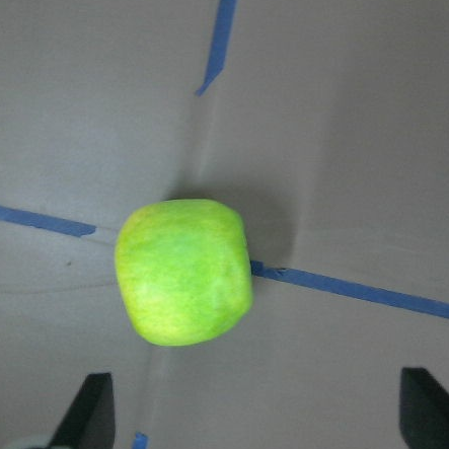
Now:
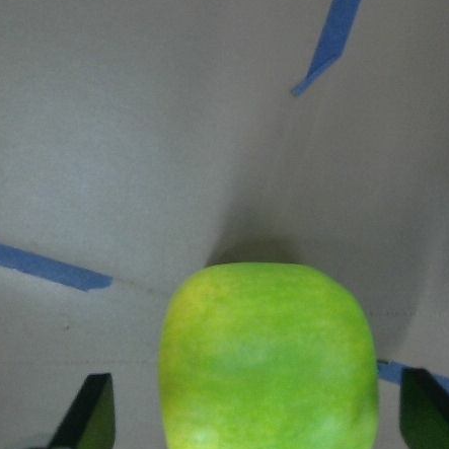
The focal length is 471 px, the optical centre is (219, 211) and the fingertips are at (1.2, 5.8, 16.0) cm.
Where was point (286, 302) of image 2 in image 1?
[186, 213]
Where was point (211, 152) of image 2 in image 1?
[150, 137]
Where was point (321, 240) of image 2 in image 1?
[228, 188]
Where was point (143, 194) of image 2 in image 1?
[110, 168]
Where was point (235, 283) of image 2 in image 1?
[158, 206]
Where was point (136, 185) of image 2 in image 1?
[105, 163]
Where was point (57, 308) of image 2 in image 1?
[61, 250]
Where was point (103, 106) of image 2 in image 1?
[78, 114]
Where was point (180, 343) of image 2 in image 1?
[125, 239]
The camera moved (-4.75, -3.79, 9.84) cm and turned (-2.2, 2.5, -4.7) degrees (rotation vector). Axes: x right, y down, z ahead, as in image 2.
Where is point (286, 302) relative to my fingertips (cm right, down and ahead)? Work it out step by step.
Same point in image 1: (186, 213)
Lens distortion: small
Corrected for the turn = (186, 213) rotated by (2.2, -2.5, 4.7) degrees = (166, 191)
Shift in x = 166 − 286 = -120 px
Pixels from centre = 166 − 219 = -53 px
Depth = (focal length × move right − pixels from centre × move ahead) / shift = (471 × (-4.75) − (-53) × 9.84) / (-120) = (-2237.25 − (-521.52)) / (-120) = -1715.73 / (-120) = 14.3 cm
Right of the camera = (x − centre x) × depth / focal length = (286 − 219) × 14.3 / 471 = 2.0 cm
Down from the camera = (y − centre y) × depth / focal length = (302 − 211) × 14.3 / 471 = 2.8 cm
From the fingertips = (right, down, depth) − fingertips = (2.0, 2.8, 14.3) − (1.2, 5.8, 16.0) = (0.8, -3.0, -1.7) cm
Is that point where the fingertips would close? no
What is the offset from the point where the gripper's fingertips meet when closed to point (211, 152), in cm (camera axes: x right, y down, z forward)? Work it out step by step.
Same point in image 1: (150, 137)
Lens distortion: small
Corrected for the turn = (150, 137) rotated by (2.2, -2.5, 4.7) degrees = (135, 111)
Shift in x = 135 − 211 = -76 px
Pixels from centre = 135 − 219 = -84 px
Depth = (focal length × move right − pixels from centre × move ahead) / shift = (471 × (-4.75) − (-84) × 9.84) / (-76) = (-2237.25 − (-826.56)) / (-76) = -1410.69 / (-76) = 18.6 cm
Right of the camera = (x − centre x) × depth / focal length = (211 − 219) × 18.6 / 471 = -0.3 cm
Down from the camera = (y − centre y) × depth / focal length = (152 − 211) × 18.6 / 471 = -2.3 cm
From the fingertips = (right, down, depth) − fingertips = (-0.3, -2.3, 18.6) − (1.2, 5.8, 16.0) = (-1.5, -8.1, 2.6) cm
Is that point where the fingertips would close? no
